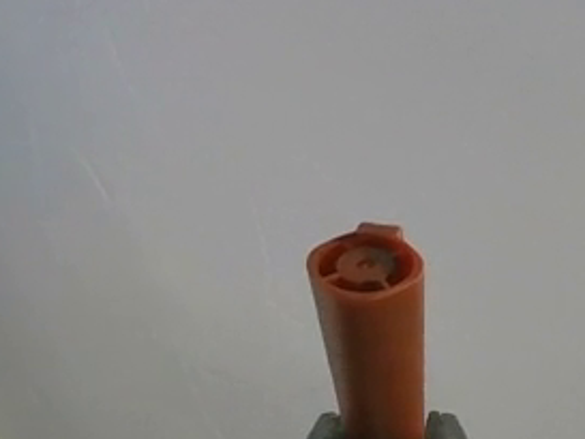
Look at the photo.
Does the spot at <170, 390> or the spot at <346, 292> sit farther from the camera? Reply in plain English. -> The spot at <170, 390> is the more distant one.
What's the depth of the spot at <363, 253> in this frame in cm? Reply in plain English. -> Somewhere near 10.9 centimeters.
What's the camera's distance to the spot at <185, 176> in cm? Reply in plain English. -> Depth: 80.3 centimeters.
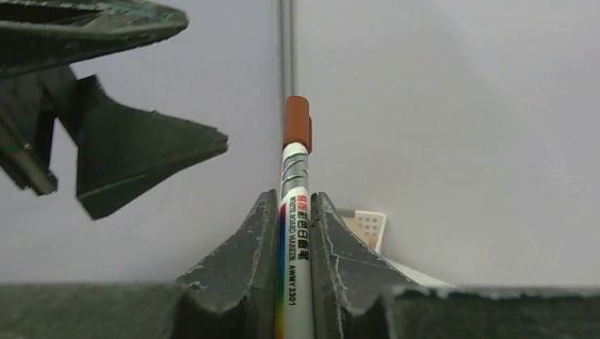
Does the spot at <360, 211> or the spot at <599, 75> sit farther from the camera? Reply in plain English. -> The spot at <360, 211> is the more distant one.
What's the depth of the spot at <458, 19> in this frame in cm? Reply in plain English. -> Somewhere near 72.3 centimeters.
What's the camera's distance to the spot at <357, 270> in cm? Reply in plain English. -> Depth: 8.4 centimeters.
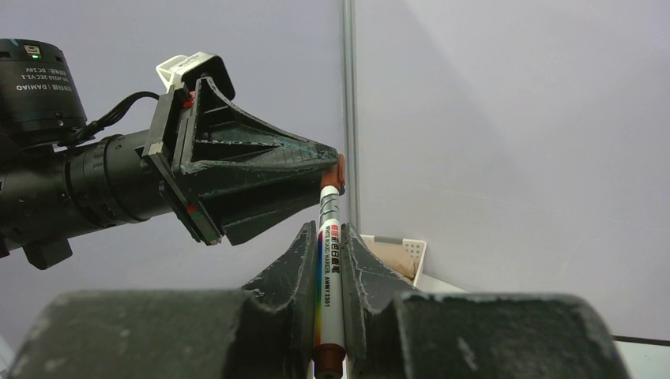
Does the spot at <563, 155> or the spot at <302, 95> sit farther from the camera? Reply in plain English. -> The spot at <302, 95> is the more distant one.
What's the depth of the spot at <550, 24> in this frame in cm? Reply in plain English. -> Somewhere near 60.0 centimeters.
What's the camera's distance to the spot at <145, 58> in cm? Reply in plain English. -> Depth: 63.3 centimeters.
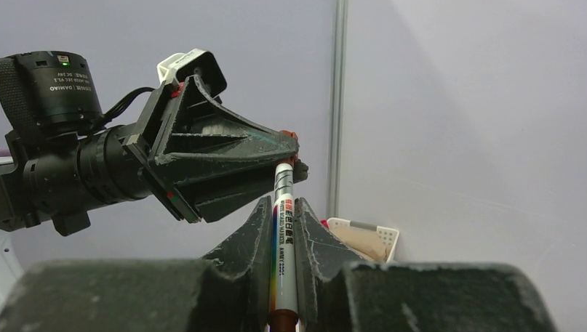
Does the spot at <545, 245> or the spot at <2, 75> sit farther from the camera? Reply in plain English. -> The spot at <545, 245> is the more distant one.
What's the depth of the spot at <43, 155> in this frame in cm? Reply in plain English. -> Somewhere near 23.3 centimeters.
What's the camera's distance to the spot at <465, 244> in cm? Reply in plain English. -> Depth: 73.0 centimeters.
